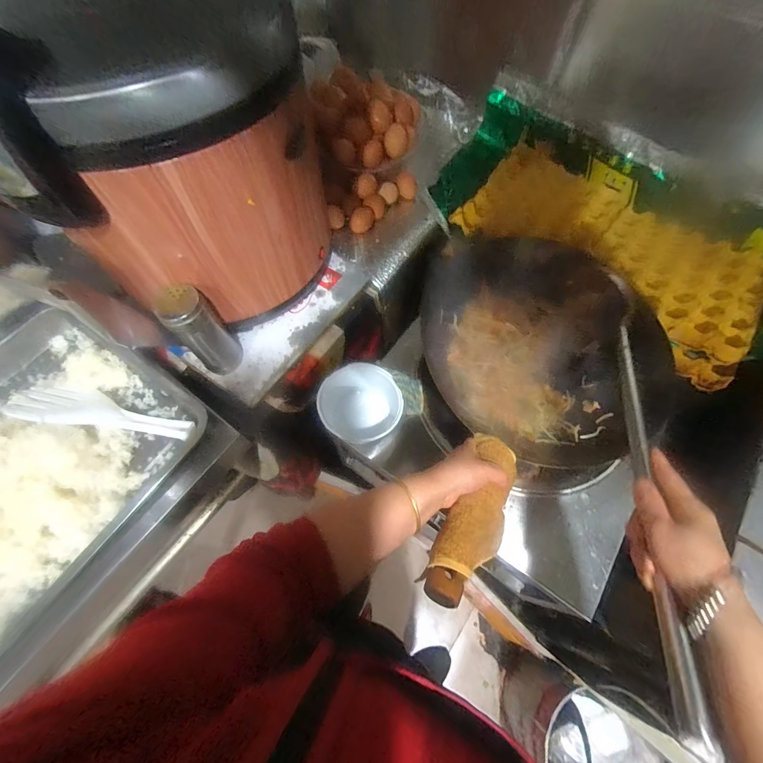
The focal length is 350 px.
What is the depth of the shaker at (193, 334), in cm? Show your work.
Endpoints: (162, 290), (239, 365)
Real size: about 16.4 cm
Size in pixels = sqrt((239 - 162)^2 + (365 - 290)^2) = 107 px
Distance from the camera = focal length * real size / size in pixels = 350 * 16.4 / 107 = 53.6 cm
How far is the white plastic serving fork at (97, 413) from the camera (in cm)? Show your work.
Endpoints: (4, 403), (195, 425)
Real size: about 27.9 cm
Size in pixels = sqrt((195 - 4)^2 + (425 - 403)^2) = 192 px
Distance from the camera = focal length * real size / size in pixels = 350 * 27.9 / 192 = 50.9 cm
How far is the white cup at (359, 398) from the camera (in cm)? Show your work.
Endpoints: (315, 401), (404, 401)
Real size: about 15.4 cm
Size in pixels = 404 - 315 = 89 px
Distance from the camera = focal length * real size / size in pixels = 350 * 15.4 / 89 = 60.6 cm
